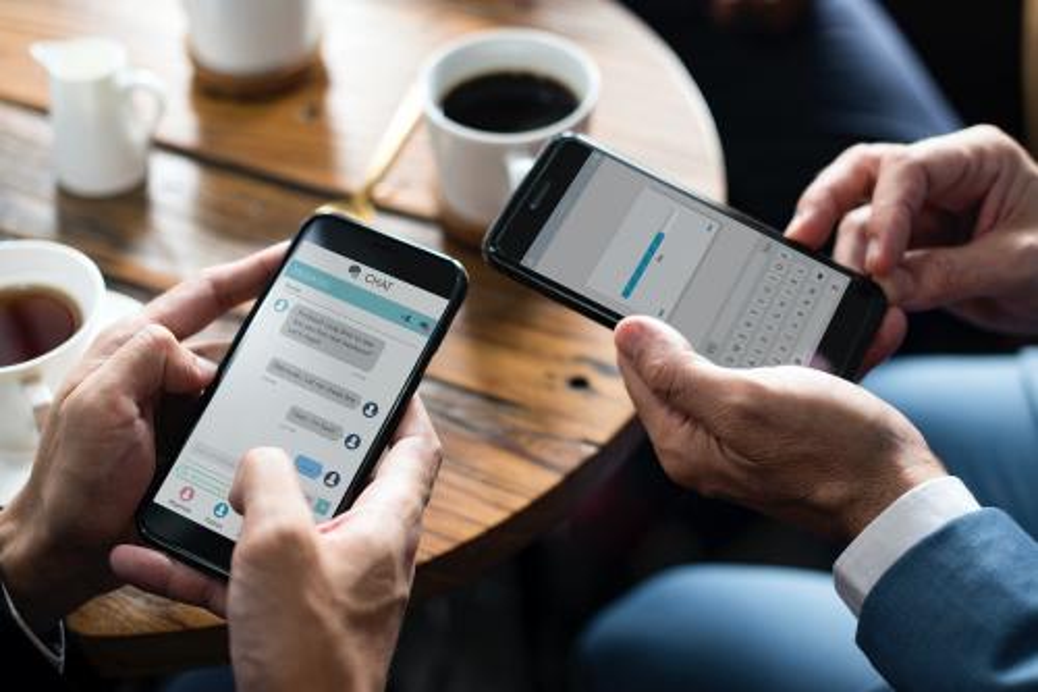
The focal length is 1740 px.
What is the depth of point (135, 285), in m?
0.694
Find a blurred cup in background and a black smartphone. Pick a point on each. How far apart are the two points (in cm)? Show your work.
Blurred cup in background: at (499, 117), depth: about 70.7 cm
Black smartphone: at (679, 264), depth: about 65.6 cm
Gap in the image plane: about 9.3 cm
Depth gap = 70.7 - 65.6 = 5.1 cm
Distance = sqrt(gap in the image plane^2 + depth gap^2) = sqrt(9.3^2 + 5.1^2) = 10.6 cm
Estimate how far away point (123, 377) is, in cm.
58.7
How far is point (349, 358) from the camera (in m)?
0.615
